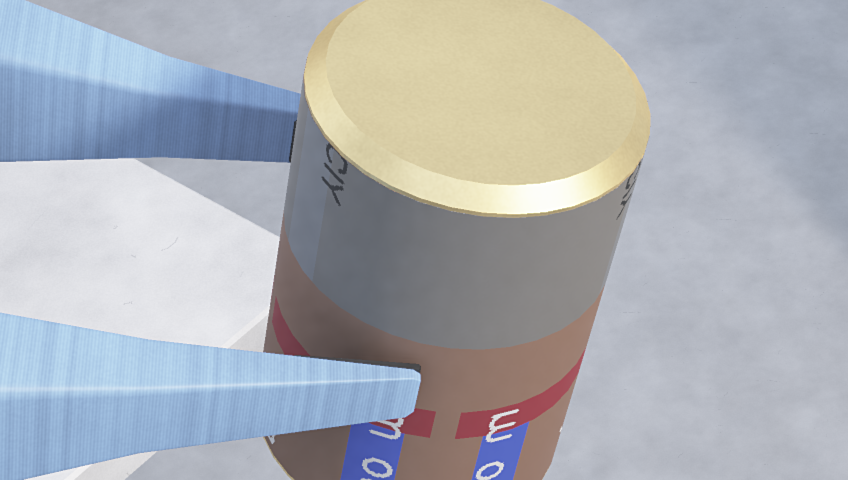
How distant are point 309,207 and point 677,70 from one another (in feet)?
6.551

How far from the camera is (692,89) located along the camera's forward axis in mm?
2371

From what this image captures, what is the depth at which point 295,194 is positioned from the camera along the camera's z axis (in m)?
0.444

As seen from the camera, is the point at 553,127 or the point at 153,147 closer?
the point at 553,127

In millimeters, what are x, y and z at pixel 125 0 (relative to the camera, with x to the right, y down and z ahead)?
(-379, -304, 2639)

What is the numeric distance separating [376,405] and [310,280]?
0.031 meters

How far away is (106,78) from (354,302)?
0.294 ft

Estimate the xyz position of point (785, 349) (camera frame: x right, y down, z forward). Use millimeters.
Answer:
(359, 109, 2061)

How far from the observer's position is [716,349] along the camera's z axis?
2.073m

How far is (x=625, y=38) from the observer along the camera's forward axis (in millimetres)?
2455

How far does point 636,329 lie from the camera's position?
2.107m

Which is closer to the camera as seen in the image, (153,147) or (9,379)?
(9,379)

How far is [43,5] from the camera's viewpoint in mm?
2654

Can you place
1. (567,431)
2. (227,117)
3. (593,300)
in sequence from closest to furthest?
(593,300) < (227,117) < (567,431)

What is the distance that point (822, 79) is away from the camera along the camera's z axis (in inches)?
92.72

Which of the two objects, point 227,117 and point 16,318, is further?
point 227,117

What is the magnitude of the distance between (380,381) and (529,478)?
67 mm

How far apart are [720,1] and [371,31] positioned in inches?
82.24

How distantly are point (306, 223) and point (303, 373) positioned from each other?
33 mm

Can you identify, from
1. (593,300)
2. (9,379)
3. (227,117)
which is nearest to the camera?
(9,379)

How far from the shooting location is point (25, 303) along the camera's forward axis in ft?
3.313

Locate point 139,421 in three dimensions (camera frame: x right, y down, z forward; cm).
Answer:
(-5.8, 3.7, 42.4)

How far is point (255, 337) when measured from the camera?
3.233 ft
